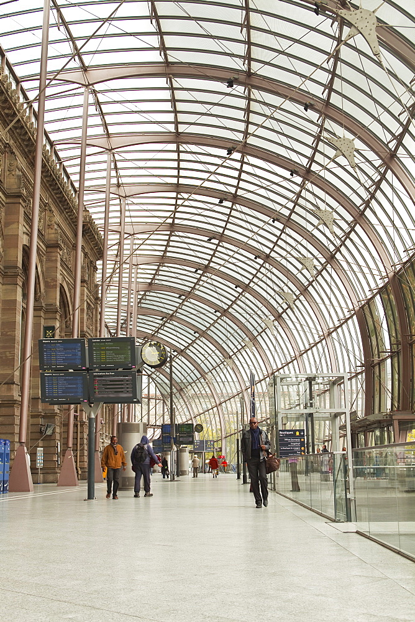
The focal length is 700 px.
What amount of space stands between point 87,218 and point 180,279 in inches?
983

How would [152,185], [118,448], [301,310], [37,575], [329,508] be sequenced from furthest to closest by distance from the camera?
1. [301,310]
2. [152,185]
3. [118,448]
4. [329,508]
5. [37,575]

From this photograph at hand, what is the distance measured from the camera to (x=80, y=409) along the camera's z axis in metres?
45.3

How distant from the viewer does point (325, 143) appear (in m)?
36.6

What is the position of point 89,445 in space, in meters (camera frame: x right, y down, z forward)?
(-3.25, 3.68, 19.28)

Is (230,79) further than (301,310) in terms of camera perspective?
No

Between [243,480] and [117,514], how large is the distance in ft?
76.1

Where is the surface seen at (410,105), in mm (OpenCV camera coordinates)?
(8226, -8302, 28359)

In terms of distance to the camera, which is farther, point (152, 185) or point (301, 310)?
point (301, 310)

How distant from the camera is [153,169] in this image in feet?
156

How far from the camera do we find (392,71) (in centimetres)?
2556

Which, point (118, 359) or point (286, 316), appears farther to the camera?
point (286, 316)

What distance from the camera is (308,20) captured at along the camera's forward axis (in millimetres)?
28734

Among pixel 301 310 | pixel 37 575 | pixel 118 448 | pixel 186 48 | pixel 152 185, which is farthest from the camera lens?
pixel 301 310

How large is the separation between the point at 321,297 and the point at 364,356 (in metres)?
11.8

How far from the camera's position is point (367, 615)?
14.4 feet

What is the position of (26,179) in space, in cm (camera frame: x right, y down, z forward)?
(-872, -633, 3378)

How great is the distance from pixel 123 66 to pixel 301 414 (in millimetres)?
21164

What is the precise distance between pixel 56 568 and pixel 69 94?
34.0m

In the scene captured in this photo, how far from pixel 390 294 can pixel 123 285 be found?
4118 cm

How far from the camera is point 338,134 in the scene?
34656 mm

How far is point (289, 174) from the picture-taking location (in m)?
43.4

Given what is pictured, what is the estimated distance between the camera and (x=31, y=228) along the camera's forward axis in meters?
22.8
